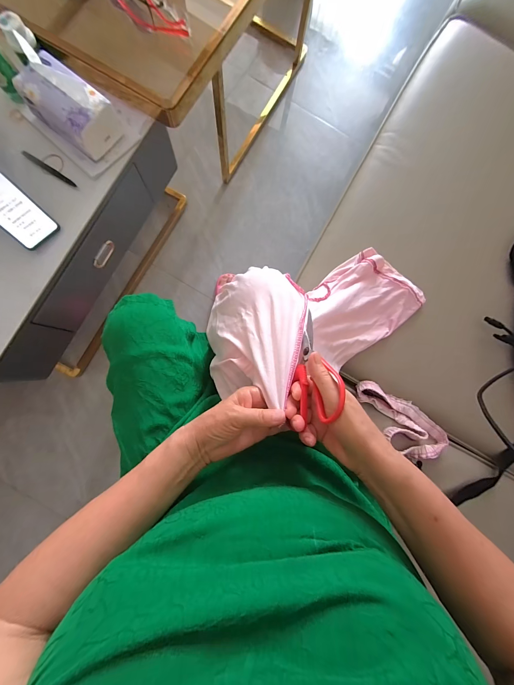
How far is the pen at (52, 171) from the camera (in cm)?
54.5
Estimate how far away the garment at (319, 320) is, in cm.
45.1
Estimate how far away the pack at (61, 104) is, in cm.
49.8
